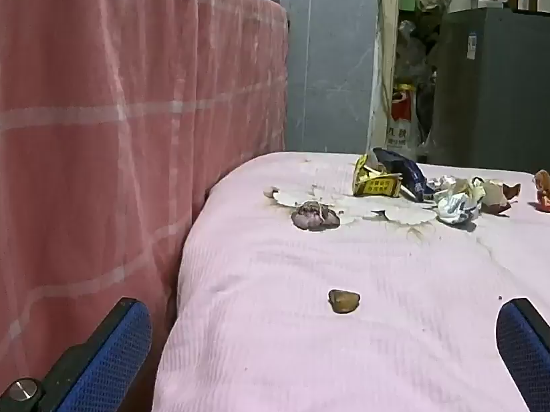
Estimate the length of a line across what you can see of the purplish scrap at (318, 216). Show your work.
Physical size ≈ 4.2 cm
Endpoints: (291, 216), (338, 216)
Size in pixels = 338 − 291 = 47 px
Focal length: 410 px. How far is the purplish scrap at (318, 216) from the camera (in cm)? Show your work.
Distance from the camera = focal length × physical size ÷ size in pixels = 410 × 4.2 ÷ 47 = 36.6 cm
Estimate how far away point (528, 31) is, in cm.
119.8
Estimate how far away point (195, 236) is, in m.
0.362
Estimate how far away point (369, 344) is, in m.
0.234
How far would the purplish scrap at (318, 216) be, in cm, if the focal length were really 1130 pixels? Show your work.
Distance from the camera = focal length × physical size ÷ size in pixels = 1130 × 4.2 ÷ 47 = 101.0 cm
